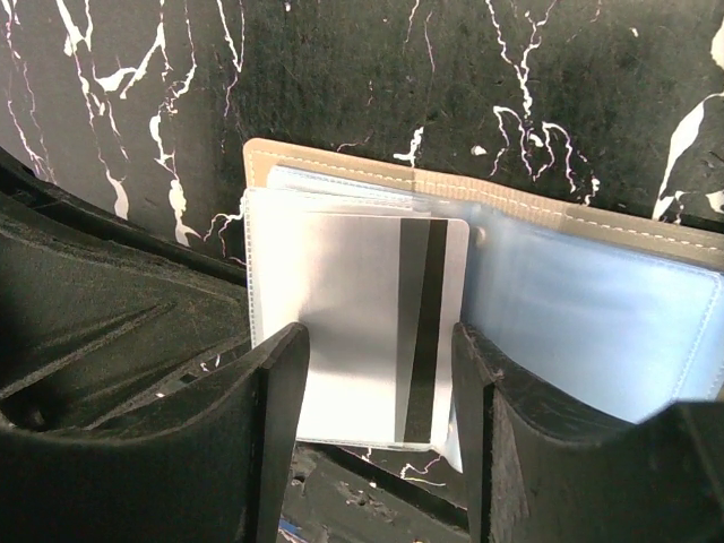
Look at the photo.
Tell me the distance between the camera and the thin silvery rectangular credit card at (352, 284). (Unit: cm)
About 16.1 cm
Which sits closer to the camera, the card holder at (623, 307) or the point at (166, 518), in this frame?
The point at (166, 518)
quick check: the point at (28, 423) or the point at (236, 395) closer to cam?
The point at (236, 395)
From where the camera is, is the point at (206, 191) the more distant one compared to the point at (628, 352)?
Yes
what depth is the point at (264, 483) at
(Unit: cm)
About 9.8 cm
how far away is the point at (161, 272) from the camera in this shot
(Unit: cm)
About 14.8 cm
